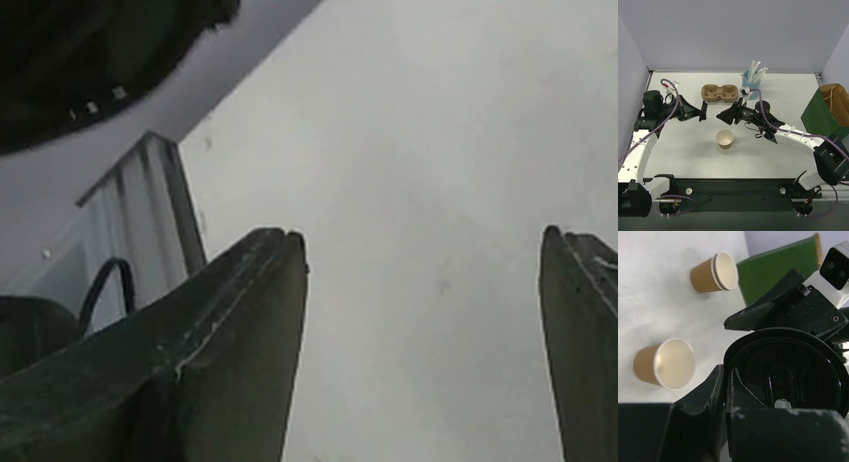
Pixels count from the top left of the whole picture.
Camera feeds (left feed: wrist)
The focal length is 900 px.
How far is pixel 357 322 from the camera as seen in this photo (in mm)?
492

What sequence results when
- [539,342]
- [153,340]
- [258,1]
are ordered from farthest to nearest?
[258,1] → [539,342] → [153,340]

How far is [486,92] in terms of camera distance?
19.50 inches

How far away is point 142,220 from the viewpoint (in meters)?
0.702

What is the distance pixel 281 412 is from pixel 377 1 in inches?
20.19

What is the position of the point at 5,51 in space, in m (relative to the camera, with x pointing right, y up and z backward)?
(-0.054, 0.032, -0.165)

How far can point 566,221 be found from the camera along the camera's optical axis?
0.419 m

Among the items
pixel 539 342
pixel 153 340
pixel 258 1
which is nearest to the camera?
pixel 153 340

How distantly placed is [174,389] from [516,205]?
378 millimetres

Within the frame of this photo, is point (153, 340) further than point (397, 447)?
No

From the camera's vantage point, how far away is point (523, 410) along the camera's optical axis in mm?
393

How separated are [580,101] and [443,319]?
0.428 ft

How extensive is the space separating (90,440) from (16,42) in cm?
11.5

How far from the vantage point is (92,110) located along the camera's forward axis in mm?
181

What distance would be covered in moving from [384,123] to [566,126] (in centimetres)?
13.5

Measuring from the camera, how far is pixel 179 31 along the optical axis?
0.567 ft

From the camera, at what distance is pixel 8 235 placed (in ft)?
2.580

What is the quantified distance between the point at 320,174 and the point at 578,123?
0.186 metres

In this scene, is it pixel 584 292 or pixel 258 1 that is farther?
pixel 258 1

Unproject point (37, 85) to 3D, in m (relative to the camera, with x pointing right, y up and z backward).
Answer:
(-0.050, 0.028, -0.173)

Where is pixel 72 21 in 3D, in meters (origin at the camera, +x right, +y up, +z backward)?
(-0.042, 0.038, -0.164)

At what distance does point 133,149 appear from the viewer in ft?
2.508
